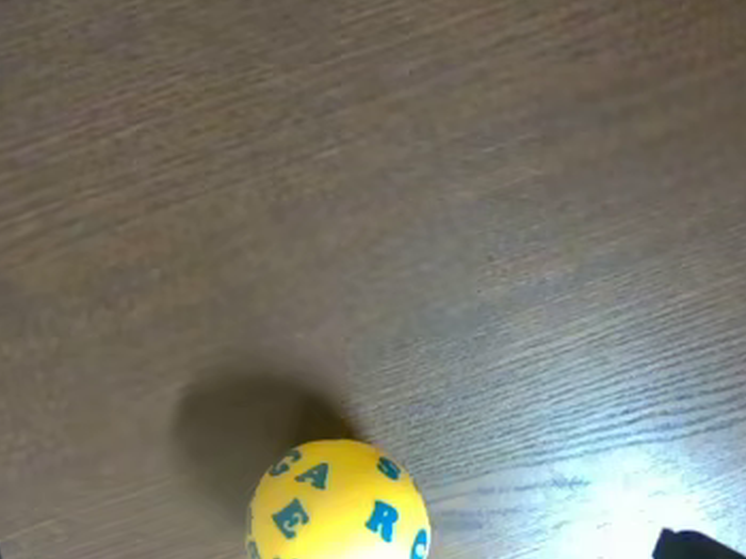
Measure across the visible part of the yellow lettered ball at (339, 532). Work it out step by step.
Physical span ≈ 6.3 cm
Edges: (248, 532), (429, 532)
Span in pixels = 429 - 248 = 181 px
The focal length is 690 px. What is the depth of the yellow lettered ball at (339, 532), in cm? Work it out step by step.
Depth = focal length * physical span / span in pixels = 690 * 6.3 / 181 = 24.0 cm
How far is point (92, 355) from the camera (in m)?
0.270
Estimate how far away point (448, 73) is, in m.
0.267
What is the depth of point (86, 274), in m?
0.265
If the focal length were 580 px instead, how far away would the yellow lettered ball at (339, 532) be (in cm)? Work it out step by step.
Depth = focal length * physical span / span in pixels = 580 * 6.3 / 181 = 20.2 cm
